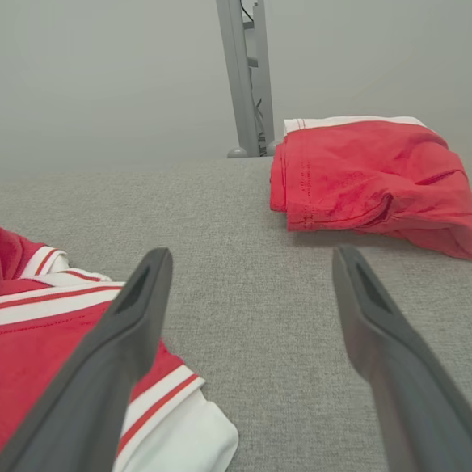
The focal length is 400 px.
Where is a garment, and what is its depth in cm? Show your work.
Position in the image: (367, 176)
Edges: (273, 161), (471, 193)
Size in the image = sqrt((471 - 273)^2 + (193 - 161)^2) = 201 px
Actual size: about 14.0 cm
Depth = focal length * actual size / size in the image = 400 * 14.0 / 201 = 27.9 cm
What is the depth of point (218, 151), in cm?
74.0
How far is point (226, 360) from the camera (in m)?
0.217
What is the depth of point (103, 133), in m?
0.732
